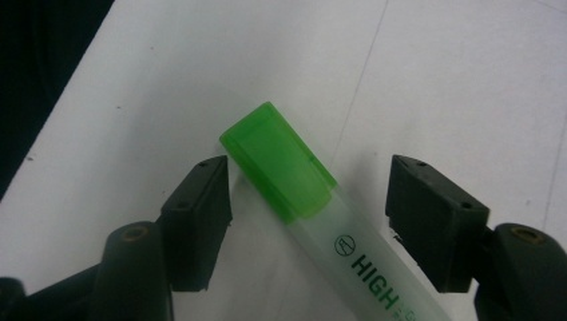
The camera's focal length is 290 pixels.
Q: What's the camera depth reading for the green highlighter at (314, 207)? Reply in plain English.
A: The depth is 101 mm.
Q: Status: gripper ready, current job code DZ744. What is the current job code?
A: The current job code is DZ744.
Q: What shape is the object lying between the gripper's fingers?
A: It is long and narrow with a blunt, squared-off end.
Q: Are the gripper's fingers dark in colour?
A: Yes, they are.
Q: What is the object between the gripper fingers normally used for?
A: Marking or highlighting text
